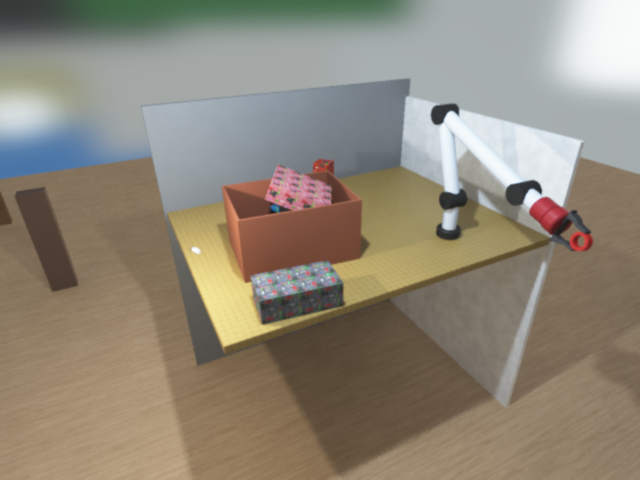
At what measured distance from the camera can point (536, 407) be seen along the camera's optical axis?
1982 mm

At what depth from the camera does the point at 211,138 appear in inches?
69.69

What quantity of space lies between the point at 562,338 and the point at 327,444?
148.7cm

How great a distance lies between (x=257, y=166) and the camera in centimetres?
191.7

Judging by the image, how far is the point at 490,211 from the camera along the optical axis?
1762mm

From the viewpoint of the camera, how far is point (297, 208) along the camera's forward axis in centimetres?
135.1

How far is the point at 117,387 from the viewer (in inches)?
84.01

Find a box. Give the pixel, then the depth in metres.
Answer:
[297, 190], 1.345 metres

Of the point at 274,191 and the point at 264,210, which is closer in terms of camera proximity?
the point at 274,191

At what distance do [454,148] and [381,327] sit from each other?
1.331m

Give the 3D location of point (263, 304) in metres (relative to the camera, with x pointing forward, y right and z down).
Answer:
(1.125, -0.151, 0.172)

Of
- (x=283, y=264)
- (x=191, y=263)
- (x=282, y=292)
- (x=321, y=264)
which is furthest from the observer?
(x=191, y=263)

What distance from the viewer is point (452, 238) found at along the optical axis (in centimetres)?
154.5

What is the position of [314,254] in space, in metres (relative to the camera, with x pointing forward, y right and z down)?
(1.376, -0.018, 0.047)

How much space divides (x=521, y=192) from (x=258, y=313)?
0.822 meters

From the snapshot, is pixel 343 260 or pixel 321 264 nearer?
pixel 321 264

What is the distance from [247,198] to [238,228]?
0.307m

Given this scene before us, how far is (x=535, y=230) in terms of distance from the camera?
160.7cm
